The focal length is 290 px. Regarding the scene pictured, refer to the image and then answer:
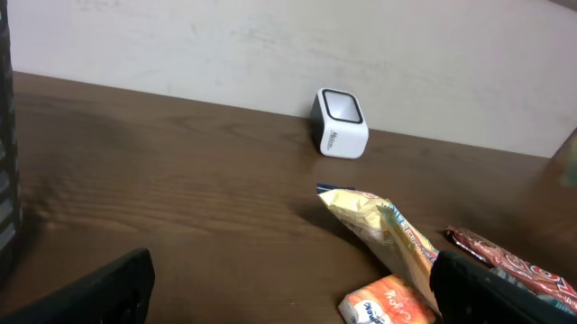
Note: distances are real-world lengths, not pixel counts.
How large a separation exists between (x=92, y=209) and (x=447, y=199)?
52.8cm

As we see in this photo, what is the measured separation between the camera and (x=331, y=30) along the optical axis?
557 millimetres

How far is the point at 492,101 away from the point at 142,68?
79.3 cm

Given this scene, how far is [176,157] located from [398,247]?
0.309 meters

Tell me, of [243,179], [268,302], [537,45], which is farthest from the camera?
[537,45]

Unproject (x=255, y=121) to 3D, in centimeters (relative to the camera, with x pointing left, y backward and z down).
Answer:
(6.8, -56.7, -7.9)

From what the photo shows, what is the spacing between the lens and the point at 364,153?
577 millimetres

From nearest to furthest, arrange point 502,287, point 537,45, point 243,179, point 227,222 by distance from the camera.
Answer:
point 502,287
point 227,222
point 243,179
point 537,45

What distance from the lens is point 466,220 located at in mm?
471

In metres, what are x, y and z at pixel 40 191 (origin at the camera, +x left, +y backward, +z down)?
(0.262, -0.302, 0.030)

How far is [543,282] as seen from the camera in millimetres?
359

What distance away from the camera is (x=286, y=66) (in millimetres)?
579

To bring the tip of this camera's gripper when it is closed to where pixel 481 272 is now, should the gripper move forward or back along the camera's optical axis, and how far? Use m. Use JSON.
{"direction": "back", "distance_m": 0.021}

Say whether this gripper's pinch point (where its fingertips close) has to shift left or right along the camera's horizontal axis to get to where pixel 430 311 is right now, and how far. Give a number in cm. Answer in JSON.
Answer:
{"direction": "right", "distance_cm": 13.0}

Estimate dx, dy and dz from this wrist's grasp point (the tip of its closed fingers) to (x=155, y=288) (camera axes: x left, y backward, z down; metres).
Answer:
(0.115, -0.154, 0.075)

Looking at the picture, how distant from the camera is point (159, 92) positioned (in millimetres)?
560

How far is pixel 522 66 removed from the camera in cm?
68.0

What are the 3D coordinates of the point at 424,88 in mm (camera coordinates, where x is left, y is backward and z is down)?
(-304, -663, -168)

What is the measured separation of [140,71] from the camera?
535mm

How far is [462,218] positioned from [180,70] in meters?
0.560

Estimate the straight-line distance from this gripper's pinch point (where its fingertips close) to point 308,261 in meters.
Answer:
0.236

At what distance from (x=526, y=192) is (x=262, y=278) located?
2.111 feet

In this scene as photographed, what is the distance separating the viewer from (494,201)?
0.556 m

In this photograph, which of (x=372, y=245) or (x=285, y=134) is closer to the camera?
(x=372, y=245)

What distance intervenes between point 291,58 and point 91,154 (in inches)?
14.95

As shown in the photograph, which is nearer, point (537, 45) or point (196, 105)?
point (196, 105)

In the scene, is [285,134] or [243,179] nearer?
[243,179]
